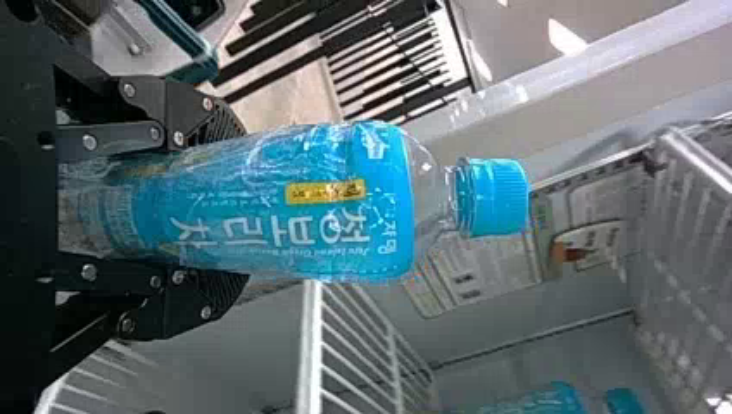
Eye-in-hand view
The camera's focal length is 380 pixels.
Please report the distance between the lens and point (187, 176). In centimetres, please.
Close to 12.2 cm.
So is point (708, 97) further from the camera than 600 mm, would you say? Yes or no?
no
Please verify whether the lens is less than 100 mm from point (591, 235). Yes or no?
no
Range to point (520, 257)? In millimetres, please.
Somewhere near 385 mm.
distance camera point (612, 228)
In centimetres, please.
35.7 cm from the camera.
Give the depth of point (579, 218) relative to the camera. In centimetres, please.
35.1 cm, roughly.
